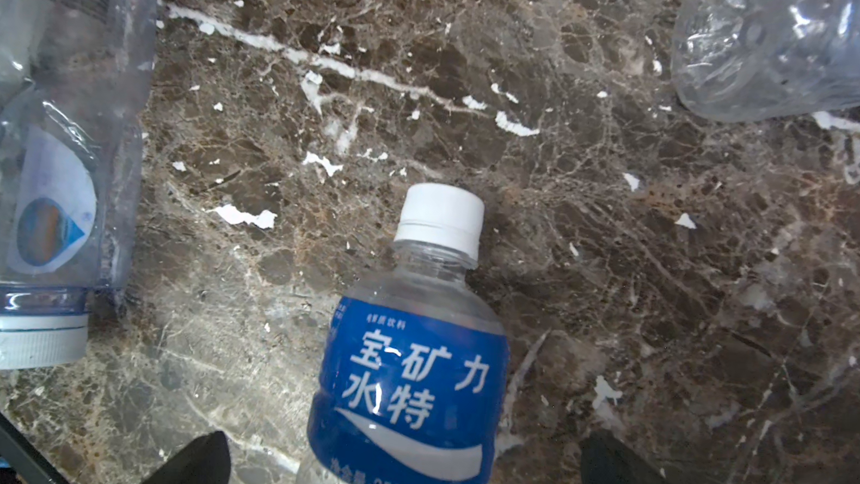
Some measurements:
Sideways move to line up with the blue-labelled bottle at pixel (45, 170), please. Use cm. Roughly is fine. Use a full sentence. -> The sideways correction needed to align the end effector with the blue-labelled bottle at pixel (45, 170) is 13 centimetres to the left.
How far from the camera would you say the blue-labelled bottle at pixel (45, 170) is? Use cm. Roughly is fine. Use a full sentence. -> Looking through the camera, the blue-labelled bottle at pixel (45, 170) is about 14 centimetres away.
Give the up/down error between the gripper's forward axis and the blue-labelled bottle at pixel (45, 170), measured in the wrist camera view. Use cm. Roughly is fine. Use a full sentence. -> Viewed through the wrist-mounted camera, the blue-labelled bottle at pixel (45, 170) is displaced vertically from the gripper's boresight by 5 centimetres up.
